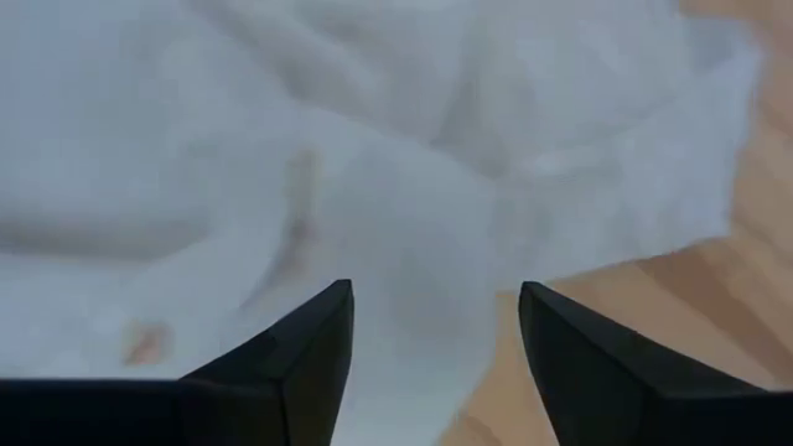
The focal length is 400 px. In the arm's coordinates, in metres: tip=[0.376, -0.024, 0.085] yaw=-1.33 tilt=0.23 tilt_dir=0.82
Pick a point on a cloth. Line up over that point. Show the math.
Cloth: pixel (439, 149)
Going straight down, the gripper lands at: (442, 230)
Gap right in the picture ≈ -0.002 m
Gap up in the picture ≈ 0.041 m
Picture right, in the arm's axes = (cos(yaw), sin(yaw)) = (cos(-1.33), sin(-1.33)) = (0.238, -0.971)
Picture up, in the arm's axes = (-sin(yaw), cos(yaw)) = (0.971, 0.238)
Move = gap right × picture right + gap up × picture up = -0.002 × (0.238, -0.971) + 0.041 × (0.971, 0.238) = (0.039, 0.012) m
Target = tip + move = (0.376, -0.024) + (0.039, 0.012) = (0.415, -0.012) m
Distance to move = √(0.039² + 0.012²) = 0.041 m
Lined up already (within 0.02 m)? 0.041 ≥ 0.02, so no
